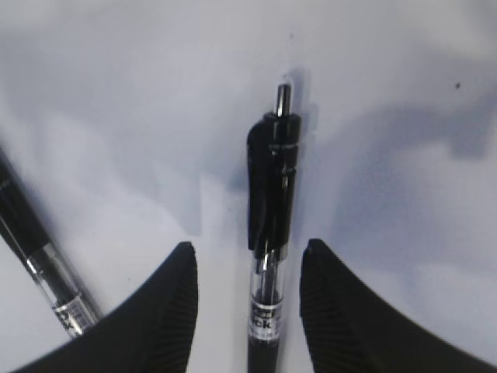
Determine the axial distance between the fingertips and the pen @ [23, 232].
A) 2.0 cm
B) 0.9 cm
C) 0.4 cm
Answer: A
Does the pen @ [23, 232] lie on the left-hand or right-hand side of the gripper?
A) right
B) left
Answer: B
